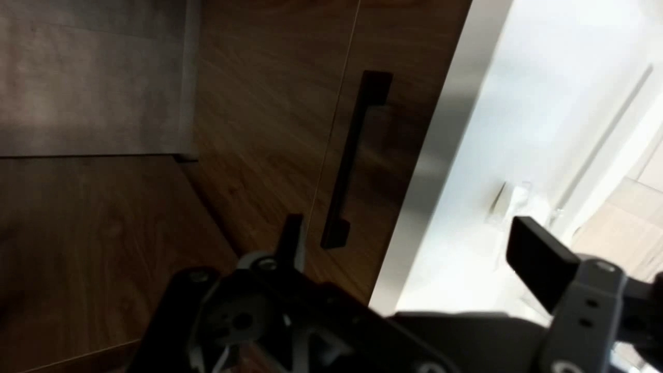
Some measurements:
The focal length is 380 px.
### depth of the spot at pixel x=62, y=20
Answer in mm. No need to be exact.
802mm

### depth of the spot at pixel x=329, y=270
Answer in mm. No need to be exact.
510mm

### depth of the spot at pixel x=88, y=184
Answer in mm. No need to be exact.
762mm

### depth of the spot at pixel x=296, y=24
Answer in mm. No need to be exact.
542mm

